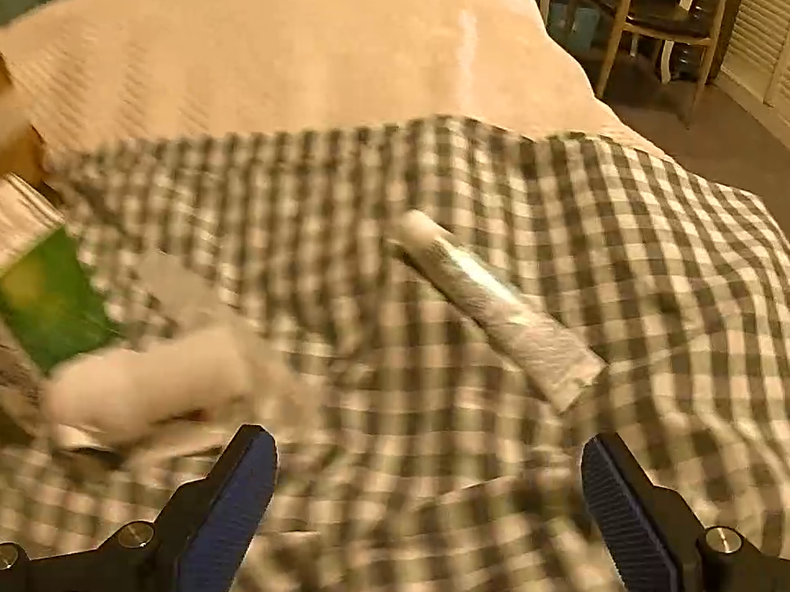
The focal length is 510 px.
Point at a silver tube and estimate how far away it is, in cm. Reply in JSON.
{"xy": [498, 309], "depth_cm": 22.6}
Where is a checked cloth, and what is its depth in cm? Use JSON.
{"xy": [513, 571], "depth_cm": 15.1}
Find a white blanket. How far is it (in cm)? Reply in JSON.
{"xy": [300, 38], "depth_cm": 42.4}
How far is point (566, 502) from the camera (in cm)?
16.7
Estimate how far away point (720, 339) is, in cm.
19.5
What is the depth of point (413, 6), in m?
0.49
